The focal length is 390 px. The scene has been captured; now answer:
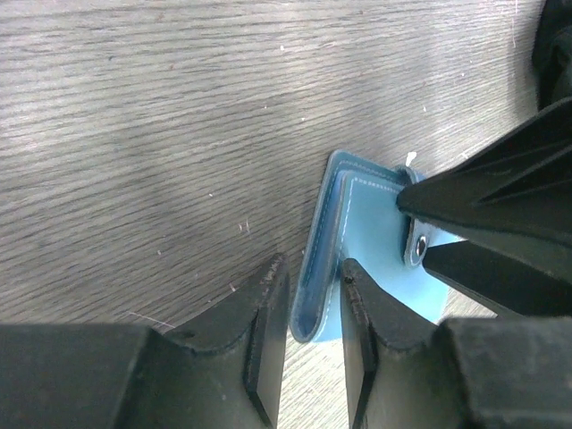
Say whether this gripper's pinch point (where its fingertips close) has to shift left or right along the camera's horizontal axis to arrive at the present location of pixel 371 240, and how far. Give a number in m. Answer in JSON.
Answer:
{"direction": "right", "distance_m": 0.026}

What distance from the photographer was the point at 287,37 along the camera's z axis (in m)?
0.133

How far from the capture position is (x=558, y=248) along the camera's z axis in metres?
0.098

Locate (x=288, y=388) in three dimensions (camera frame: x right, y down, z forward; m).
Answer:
(0.001, 0.077, 0.170)

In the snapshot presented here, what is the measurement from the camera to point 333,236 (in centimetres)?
14.9

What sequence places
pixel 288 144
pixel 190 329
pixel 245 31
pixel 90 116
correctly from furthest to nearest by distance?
1. pixel 288 144
2. pixel 245 31
3. pixel 90 116
4. pixel 190 329

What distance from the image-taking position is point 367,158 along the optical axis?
0.574 feet

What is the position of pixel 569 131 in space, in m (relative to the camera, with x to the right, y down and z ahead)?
(0.102, -0.030, 0.130)

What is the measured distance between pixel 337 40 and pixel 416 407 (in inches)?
5.47

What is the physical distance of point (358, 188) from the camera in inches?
5.96

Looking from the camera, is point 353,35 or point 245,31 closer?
point 245,31

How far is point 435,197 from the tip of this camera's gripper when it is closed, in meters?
0.056

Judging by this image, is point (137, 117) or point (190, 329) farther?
point (137, 117)

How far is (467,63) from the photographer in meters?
0.219

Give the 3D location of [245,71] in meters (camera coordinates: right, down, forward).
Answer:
(-0.013, -0.046, 0.126)

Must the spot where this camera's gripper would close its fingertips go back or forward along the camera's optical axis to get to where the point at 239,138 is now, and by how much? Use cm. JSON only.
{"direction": "back", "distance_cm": 2.0}

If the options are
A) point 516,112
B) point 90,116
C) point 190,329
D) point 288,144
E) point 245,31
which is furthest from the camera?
point 516,112

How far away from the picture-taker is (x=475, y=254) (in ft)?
0.555

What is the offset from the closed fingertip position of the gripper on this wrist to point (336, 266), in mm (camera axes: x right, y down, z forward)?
(9, 2, 1)

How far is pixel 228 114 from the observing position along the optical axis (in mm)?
125

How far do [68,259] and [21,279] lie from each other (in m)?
0.011

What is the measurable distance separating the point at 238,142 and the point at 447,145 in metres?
0.146

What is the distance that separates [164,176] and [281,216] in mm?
49

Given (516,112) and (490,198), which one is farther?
(516,112)

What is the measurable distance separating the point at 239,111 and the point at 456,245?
11.9cm

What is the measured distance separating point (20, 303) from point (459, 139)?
0.748 feet

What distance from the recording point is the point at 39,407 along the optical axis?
0.103 ft
